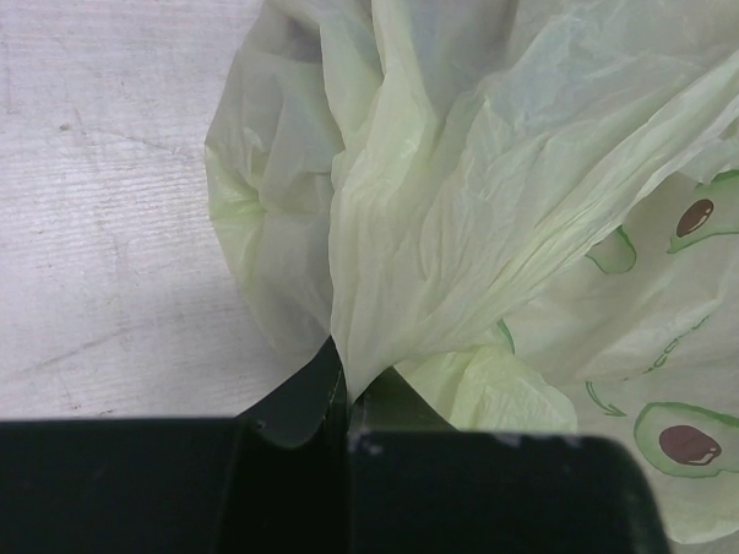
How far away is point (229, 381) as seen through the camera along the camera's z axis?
238mm

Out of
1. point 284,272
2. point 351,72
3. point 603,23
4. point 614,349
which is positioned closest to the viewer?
point 603,23

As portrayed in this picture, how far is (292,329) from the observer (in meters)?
0.222

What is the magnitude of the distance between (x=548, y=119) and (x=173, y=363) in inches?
7.55

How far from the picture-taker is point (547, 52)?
0.477 ft

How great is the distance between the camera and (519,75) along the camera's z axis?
0.469 feet

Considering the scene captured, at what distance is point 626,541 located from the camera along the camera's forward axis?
2.8 centimetres

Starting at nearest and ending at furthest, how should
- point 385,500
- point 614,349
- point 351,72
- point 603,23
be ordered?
1. point 385,500
2. point 603,23
3. point 351,72
4. point 614,349

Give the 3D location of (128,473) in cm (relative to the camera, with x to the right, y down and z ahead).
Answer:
(-1.6, 1.3, 3.1)

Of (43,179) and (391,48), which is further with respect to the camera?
(43,179)

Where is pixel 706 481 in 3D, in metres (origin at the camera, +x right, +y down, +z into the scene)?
(0.140, 0.085, 0.196)

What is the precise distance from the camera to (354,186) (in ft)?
0.443

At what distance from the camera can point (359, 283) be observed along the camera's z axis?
121mm

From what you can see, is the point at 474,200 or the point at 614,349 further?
the point at 614,349

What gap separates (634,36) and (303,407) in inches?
5.73

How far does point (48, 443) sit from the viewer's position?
32 mm

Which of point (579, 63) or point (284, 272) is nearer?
point (579, 63)

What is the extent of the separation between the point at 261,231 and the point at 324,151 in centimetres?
5.6

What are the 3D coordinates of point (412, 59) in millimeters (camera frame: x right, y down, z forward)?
(14, -70, 154)

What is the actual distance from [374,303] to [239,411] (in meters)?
0.152

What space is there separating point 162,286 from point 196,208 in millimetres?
40

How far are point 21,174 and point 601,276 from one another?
291 mm

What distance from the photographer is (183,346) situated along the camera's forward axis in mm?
230
